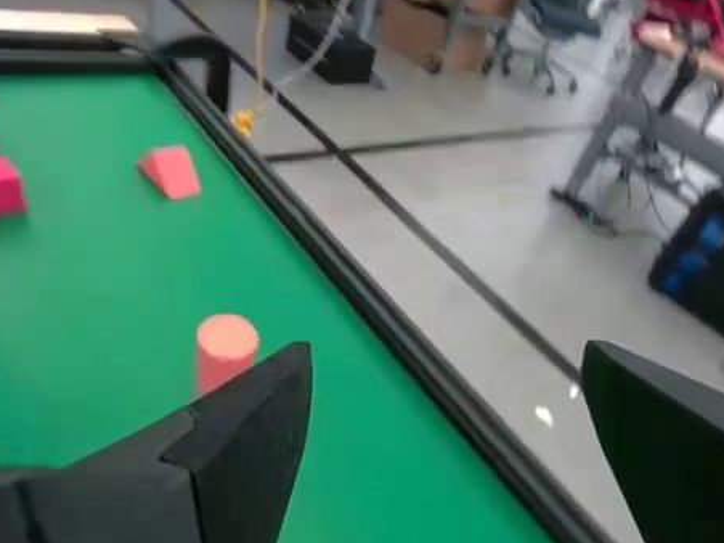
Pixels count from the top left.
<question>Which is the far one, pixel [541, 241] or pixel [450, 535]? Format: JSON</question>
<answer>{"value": "pixel [541, 241]"}</answer>
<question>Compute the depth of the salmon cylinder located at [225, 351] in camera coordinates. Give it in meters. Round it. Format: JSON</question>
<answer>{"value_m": 0.3}</answer>
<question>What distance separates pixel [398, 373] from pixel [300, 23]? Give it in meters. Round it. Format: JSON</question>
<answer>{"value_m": 3.2}</answer>
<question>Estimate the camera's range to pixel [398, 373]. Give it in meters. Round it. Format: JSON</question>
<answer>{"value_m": 0.4}</answer>
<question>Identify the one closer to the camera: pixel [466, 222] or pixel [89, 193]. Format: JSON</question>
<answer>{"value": "pixel [89, 193]"}</answer>
